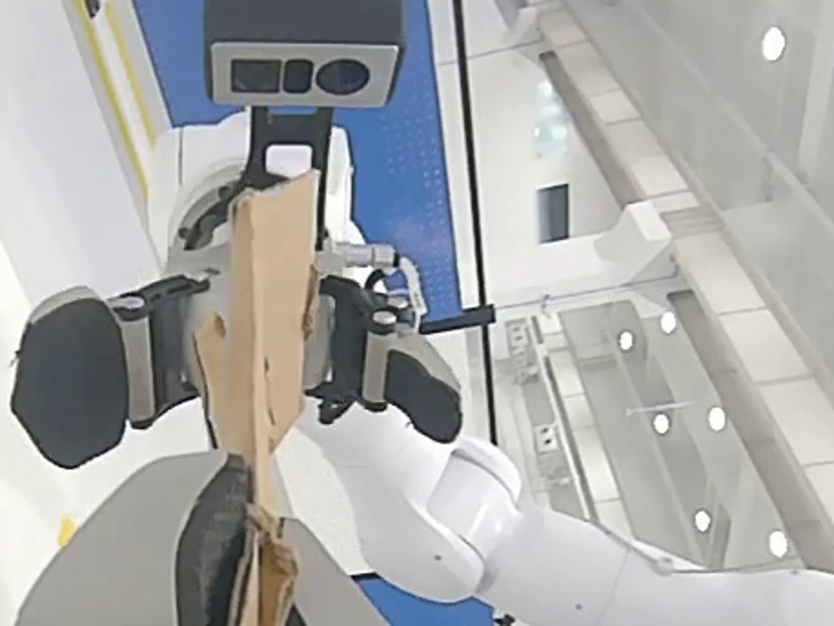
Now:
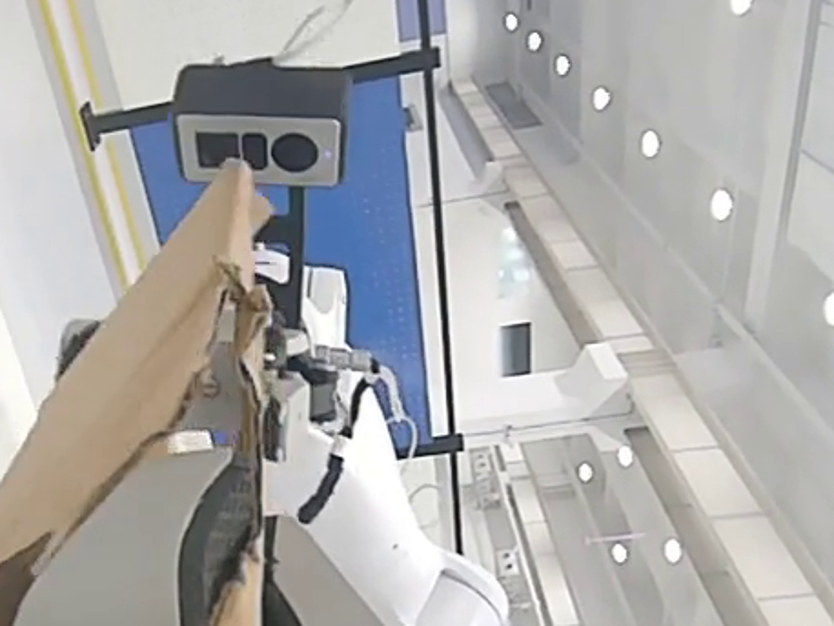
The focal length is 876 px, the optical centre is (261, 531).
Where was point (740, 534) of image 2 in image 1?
[786, 398]
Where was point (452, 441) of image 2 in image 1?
[483, 313]
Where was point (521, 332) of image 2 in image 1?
[559, 194]
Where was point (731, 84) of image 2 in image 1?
out of view
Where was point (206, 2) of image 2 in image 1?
out of view
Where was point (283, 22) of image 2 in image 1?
out of view
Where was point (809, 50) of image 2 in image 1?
out of view
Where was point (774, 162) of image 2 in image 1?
out of view
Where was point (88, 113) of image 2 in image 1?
out of view
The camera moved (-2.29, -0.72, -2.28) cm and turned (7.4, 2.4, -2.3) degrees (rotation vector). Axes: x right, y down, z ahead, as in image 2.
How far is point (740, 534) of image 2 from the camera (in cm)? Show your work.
Same point in image 1: (786, 398)
Lens distortion: too large to triangulate
Depth by eye ≈ 572.6 cm
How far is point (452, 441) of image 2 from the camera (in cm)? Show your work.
Same point in image 1: (483, 313)
Lens distortion: small
Without the rotation = (483, 313) rotated by (-7.4, -2.4, 2.3) degrees = (446, 440)
Shift in x = 446 − 452 = -6 px, too small to triangulate
Depth by eye ≈ 351.8 cm
